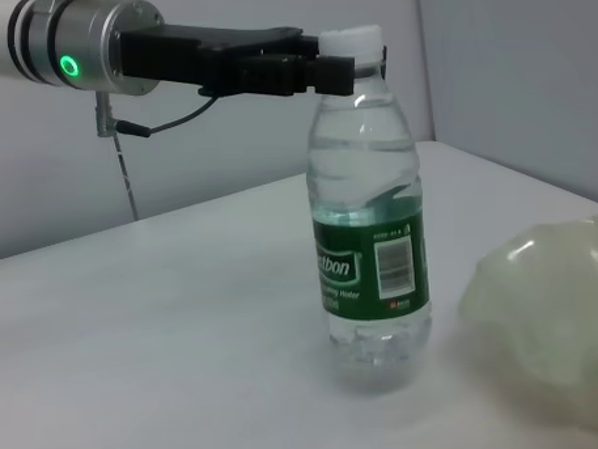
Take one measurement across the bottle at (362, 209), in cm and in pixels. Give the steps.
Real size ≈ 6.0 cm
Endpoints: (313, 215), (422, 202)
Apparent size = √((422 - 313)² + (215 - 202)²) = 110 px
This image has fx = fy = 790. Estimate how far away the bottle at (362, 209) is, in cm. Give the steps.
Distance = focal length · real size / apparent size = 790 · 6.0 / 110 = 43.1 cm
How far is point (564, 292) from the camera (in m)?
0.503
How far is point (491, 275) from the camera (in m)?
0.490
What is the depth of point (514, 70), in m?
0.738
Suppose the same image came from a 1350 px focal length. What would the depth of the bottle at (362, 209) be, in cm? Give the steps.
Distance = focal length · real size / apparent size = 1350 · 6.0 / 110 = 73.6 cm
